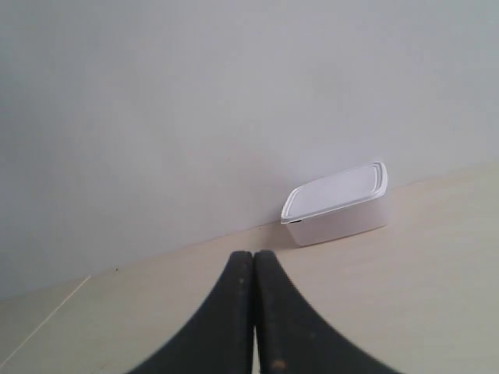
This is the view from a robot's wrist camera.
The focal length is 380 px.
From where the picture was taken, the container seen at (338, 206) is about 60.1 cm away.
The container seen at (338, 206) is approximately 17.3 cm in width.
